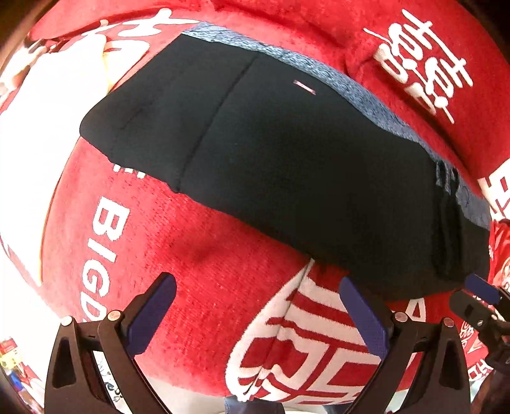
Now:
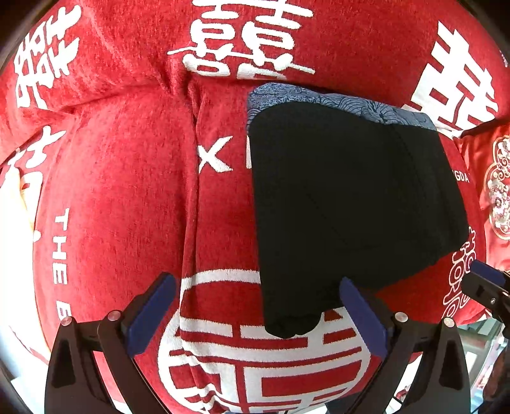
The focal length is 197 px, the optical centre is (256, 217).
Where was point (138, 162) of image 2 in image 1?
hidden
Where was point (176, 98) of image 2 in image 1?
[348, 67]
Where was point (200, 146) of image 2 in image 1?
hidden
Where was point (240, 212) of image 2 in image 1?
hidden
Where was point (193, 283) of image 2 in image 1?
hidden
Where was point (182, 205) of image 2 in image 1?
hidden
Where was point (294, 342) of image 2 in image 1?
hidden
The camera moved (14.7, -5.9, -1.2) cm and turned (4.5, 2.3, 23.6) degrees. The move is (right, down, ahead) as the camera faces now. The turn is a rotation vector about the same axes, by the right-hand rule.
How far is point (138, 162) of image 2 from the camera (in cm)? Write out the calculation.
In image 1: hidden, so can't triangulate
Depth ≈ 21.2 cm
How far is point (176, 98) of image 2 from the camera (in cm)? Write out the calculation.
In image 1: (348, 67)
Lens distortion: too large to triangulate
Depth ≈ 23.2 cm
